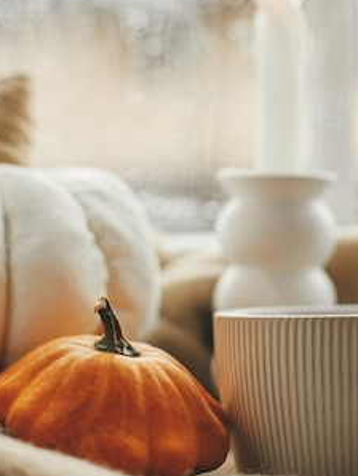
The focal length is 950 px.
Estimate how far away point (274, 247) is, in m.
0.794
